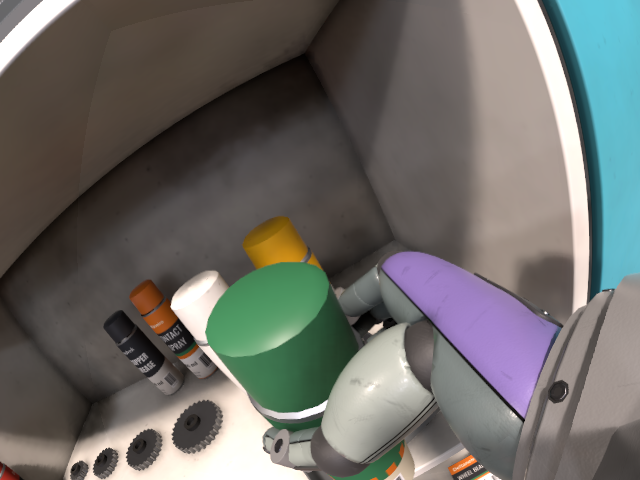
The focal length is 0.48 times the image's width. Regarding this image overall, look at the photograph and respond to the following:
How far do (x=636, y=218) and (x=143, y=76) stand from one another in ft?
1.712

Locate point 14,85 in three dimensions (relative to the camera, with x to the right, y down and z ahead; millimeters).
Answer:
(-173, -88, 97)

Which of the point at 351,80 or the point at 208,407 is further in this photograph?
the point at 208,407

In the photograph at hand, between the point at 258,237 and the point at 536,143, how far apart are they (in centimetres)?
25.0

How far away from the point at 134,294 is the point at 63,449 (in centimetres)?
52.8

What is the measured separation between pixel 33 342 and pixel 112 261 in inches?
16.20

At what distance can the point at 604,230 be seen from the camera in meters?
0.193

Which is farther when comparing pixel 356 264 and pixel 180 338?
pixel 356 264

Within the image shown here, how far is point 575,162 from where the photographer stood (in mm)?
158

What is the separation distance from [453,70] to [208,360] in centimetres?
60.2

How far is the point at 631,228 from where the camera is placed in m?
0.209

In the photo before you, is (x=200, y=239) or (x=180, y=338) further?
(x=200, y=239)

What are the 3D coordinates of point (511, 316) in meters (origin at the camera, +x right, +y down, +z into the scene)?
(0.044, 0.018, 0.061)

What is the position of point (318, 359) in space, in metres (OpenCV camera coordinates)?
(-0.001, 0.043, 0.107)

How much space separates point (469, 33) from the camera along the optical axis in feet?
0.558

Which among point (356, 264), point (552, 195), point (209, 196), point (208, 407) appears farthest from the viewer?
point (356, 264)

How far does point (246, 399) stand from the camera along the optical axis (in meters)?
0.454

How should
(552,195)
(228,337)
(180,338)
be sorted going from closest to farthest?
(228,337)
(552,195)
(180,338)

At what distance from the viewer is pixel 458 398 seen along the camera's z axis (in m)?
0.056

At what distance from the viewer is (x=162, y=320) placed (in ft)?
1.621

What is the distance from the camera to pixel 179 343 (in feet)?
1.683

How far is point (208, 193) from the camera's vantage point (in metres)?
0.567

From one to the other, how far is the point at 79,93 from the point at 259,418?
1.506ft
